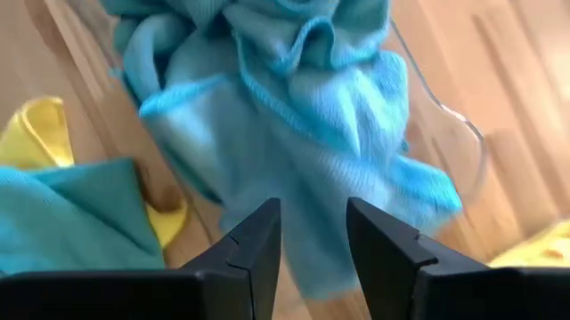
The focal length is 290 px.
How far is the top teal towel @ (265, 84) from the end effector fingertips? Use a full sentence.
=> The separation between the fingertips and the top teal towel @ (265, 84) measures 2.8 inches.
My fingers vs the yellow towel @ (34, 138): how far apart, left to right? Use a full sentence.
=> Centering the tool tip on the yellow towel @ (34, 138) calls for a sideways translation of 8.3 inches left.
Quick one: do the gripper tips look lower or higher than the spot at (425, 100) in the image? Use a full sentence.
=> In the image, the gripper tips appear lower than the spot at (425, 100).
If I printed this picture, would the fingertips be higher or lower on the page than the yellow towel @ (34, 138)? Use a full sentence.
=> The fingertips are lower in the picture.
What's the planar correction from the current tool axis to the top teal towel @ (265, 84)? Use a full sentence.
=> To line the gripper up with the top teal towel @ (265, 84) in its own frame, it should move 0.9 inches left and 1.6 inches up.
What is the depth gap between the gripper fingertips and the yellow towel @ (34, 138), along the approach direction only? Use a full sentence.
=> Only counting the approach direction, the yellow towel @ (34, 138) is forward of the fingertip plane by 4.7 inches.
